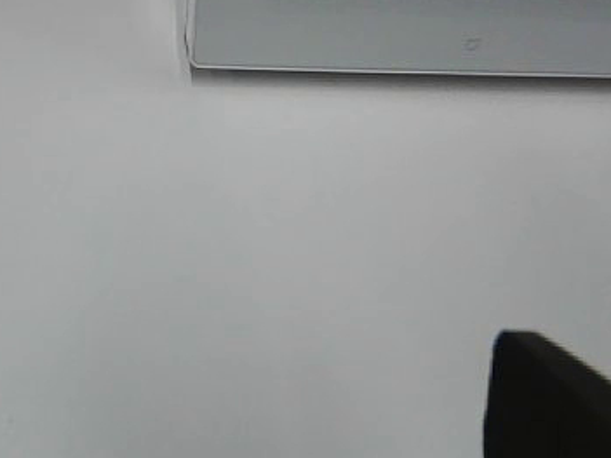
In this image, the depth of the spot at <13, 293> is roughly 405 millimetres.
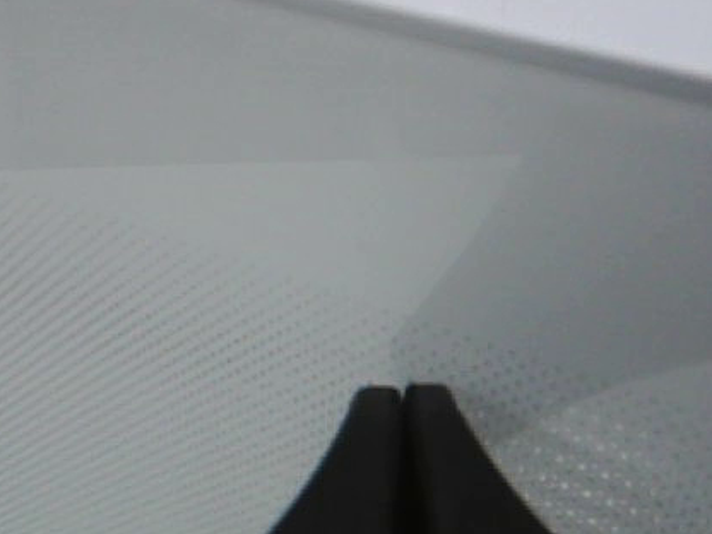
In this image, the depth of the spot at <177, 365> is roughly 145 millimetres.
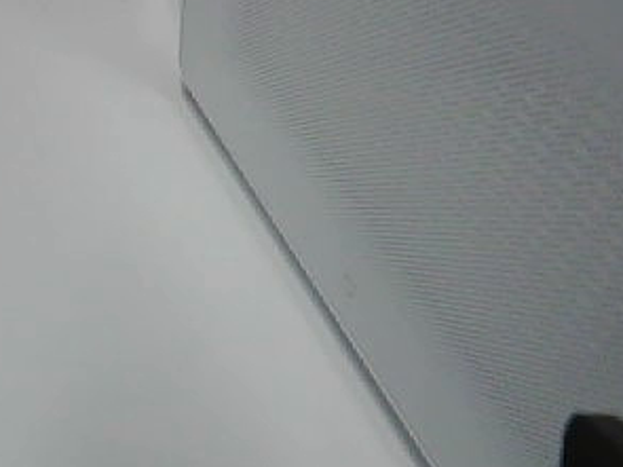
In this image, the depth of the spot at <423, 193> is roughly 345 millimetres.
